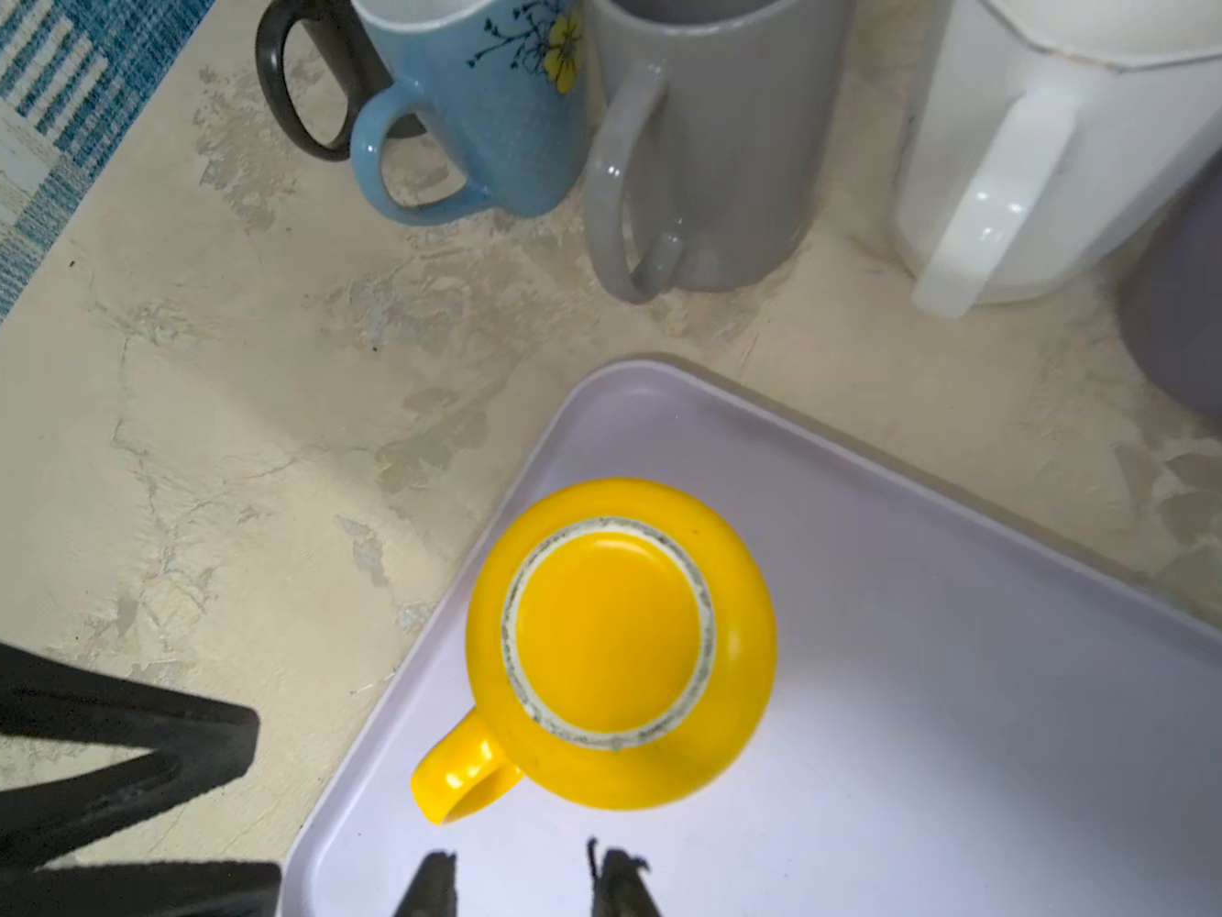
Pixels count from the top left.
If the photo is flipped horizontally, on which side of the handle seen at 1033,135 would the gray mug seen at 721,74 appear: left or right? right
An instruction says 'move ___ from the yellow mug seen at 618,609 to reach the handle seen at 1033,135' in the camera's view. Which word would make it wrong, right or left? left
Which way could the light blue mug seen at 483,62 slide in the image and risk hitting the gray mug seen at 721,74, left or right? right
